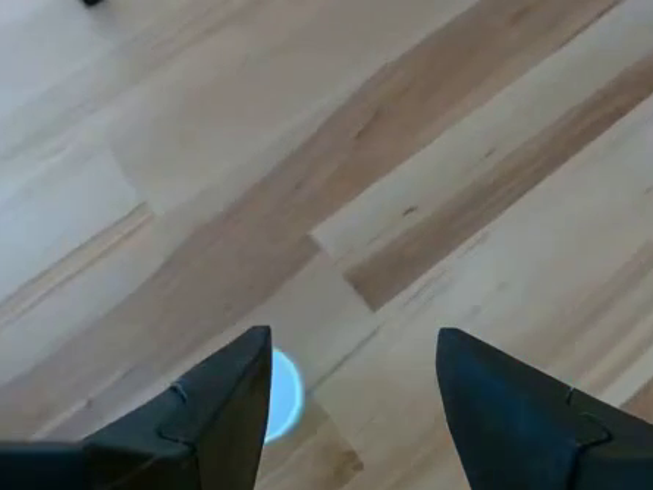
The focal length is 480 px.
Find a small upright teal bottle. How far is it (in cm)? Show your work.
Position in the image: (285, 395)
Edges: (282, 435), (290, 357)
Apparent size = √((290 - 282)² + (435 - 357)²) = 78 px
Actual size ≈ 2.9 cm
Depth = focal length · actual size / apparent size = 480 · 2.9 / 78 = 17.8 cm
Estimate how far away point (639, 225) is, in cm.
20.3
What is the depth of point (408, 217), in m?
0.202
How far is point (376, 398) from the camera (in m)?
0.183
